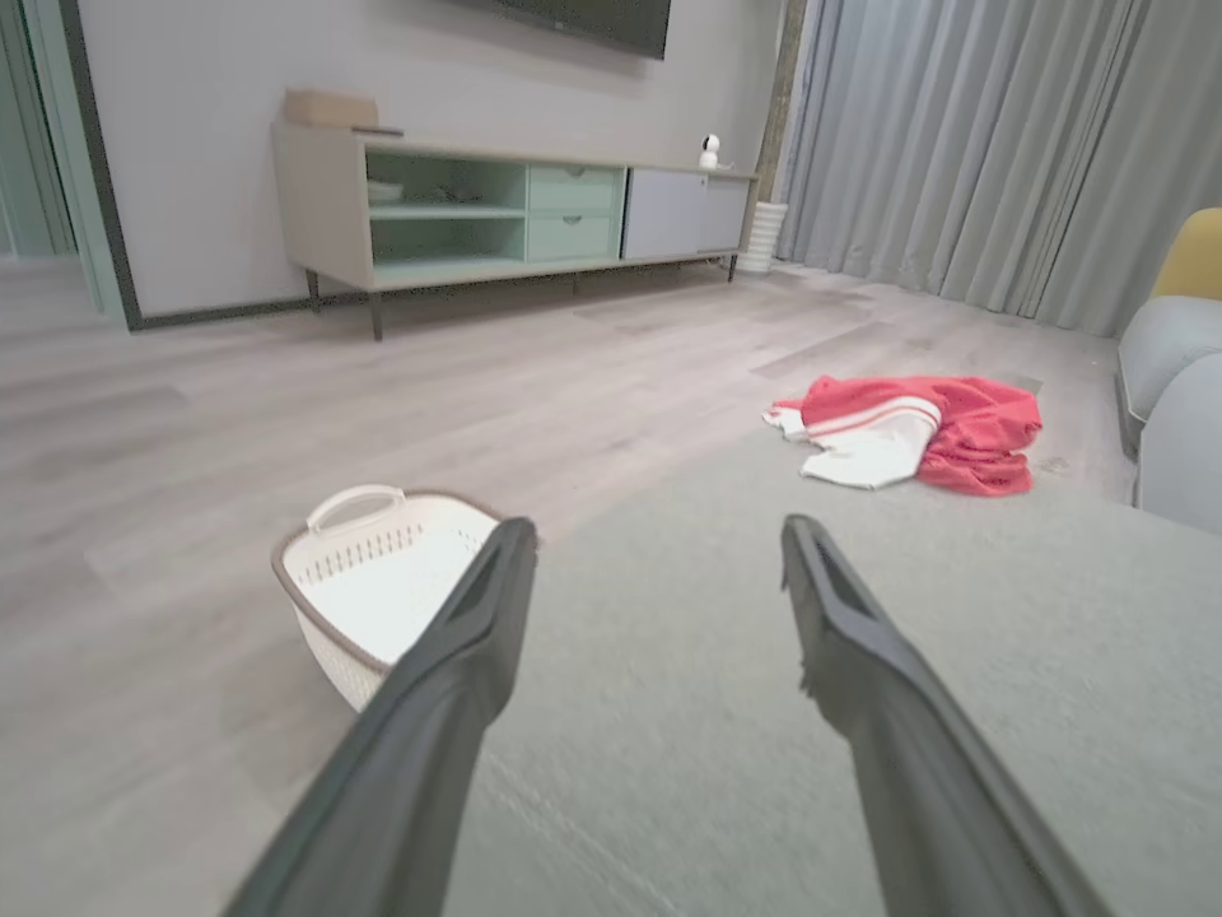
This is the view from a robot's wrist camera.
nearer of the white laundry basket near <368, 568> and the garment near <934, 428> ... The garment.
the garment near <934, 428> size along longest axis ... 19.1 cm.
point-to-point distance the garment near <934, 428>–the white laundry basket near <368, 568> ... 62.9 cm.
